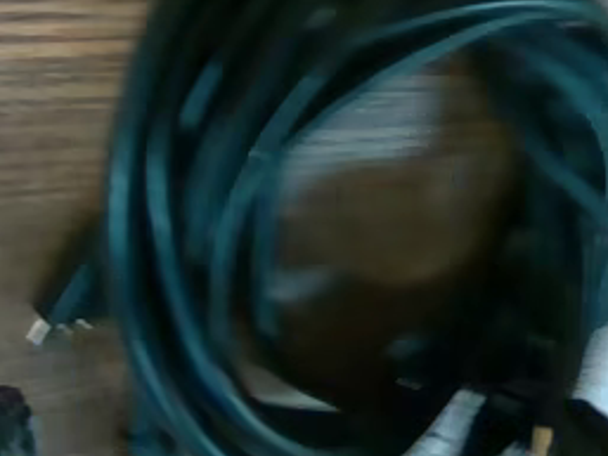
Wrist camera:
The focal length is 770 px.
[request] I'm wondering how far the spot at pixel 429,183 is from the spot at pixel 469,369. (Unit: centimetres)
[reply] I'd say 4.3 cm.
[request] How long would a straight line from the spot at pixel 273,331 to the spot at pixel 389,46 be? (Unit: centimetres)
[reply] Around 6.9 cm, point to point.
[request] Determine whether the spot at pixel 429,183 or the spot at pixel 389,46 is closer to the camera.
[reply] The spot at pixel 389,46 is nearer.
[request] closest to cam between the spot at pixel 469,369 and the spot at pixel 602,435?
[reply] Closer: the spot at pixel 602,435
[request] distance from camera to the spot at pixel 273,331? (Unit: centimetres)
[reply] 16.0 cm from the camera.
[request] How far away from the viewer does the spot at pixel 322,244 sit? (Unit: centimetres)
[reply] The camera is 16.2 cm from the spot at pixel 322,244.
